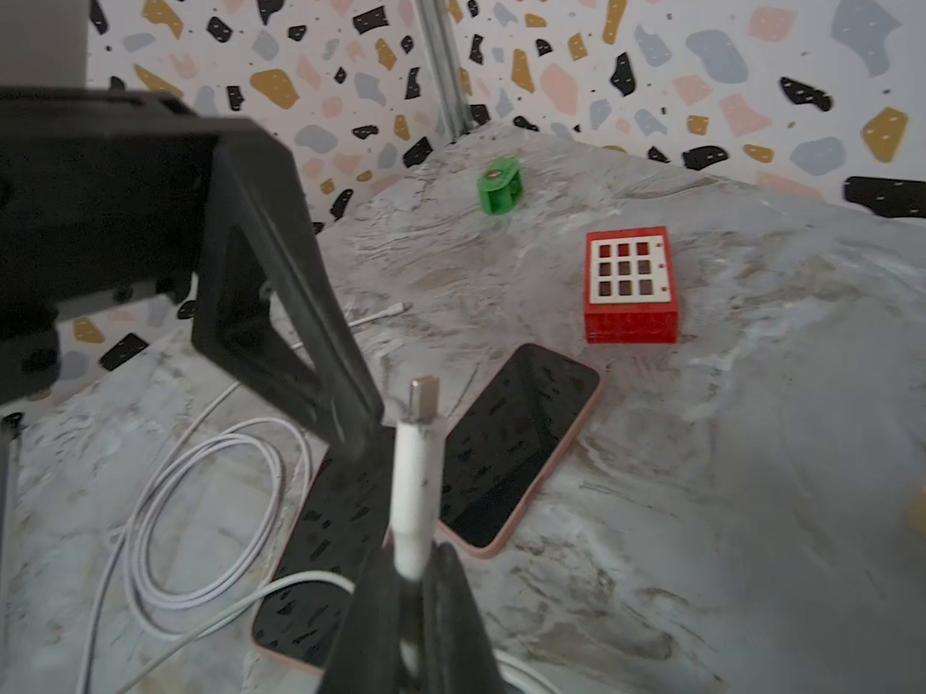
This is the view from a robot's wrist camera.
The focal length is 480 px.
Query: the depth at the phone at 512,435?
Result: 33.4 centimeters.
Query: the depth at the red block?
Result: 36.5 centimeters.
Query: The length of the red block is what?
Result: 9.4 centimeters.
